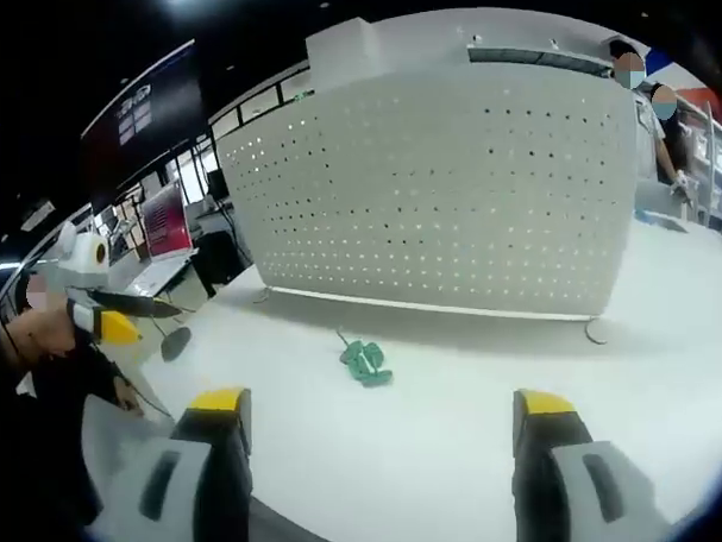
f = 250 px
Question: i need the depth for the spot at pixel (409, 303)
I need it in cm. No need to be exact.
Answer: ~43 cm

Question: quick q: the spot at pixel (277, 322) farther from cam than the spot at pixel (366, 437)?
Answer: Yes

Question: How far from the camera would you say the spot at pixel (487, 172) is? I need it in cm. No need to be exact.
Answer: ~27 cm

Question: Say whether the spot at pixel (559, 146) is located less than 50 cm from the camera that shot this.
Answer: Yes

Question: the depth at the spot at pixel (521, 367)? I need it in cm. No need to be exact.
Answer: ~27 cm

